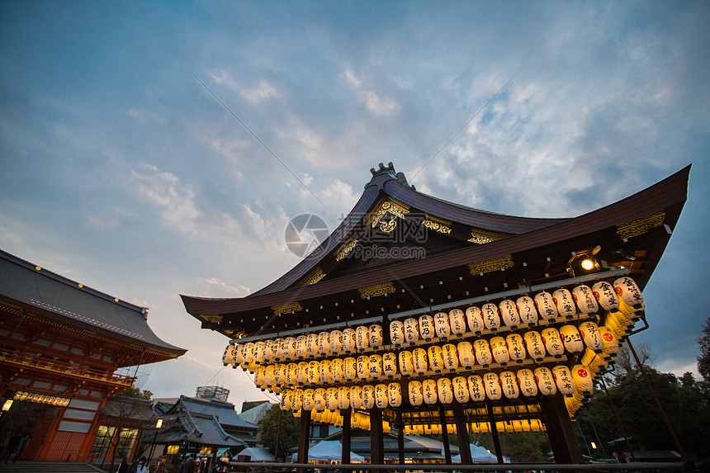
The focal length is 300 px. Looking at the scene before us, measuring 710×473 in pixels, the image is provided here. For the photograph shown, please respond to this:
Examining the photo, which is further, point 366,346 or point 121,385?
point 121,385

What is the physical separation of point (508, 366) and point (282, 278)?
7.08 m

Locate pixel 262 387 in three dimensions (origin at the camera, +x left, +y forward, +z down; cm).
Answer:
(285, 940, 467)

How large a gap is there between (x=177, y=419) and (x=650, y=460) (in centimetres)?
3566

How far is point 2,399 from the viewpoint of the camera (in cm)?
1479

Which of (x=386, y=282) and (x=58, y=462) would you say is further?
(x=58, y=462)

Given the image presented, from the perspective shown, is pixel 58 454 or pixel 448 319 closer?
pixel 448 319

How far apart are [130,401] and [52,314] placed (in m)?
10.1

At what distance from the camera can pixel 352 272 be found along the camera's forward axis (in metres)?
9.80

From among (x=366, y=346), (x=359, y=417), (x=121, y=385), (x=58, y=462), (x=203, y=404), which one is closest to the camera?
(x=366, y=346)

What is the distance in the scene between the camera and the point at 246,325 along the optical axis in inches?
407

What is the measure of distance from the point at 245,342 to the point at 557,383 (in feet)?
28.1

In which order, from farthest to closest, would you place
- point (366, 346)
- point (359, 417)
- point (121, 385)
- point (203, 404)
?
point (203, 404)
point (121, 385)
point (359, 417)
point (366, 346)

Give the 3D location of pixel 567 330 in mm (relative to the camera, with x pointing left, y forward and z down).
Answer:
(-4411, 6305, 1953)

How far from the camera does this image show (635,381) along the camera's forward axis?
81.3 feet

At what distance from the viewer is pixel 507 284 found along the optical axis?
7.37m

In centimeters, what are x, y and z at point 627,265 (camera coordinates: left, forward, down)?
(-605, 676, 64)

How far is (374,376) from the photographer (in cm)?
765

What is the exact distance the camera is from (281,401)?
9.25 meters

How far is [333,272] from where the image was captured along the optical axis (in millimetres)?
10195

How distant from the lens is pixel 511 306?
6.54m

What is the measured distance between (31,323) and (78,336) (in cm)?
278

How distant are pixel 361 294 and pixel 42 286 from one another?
2648 centimetres
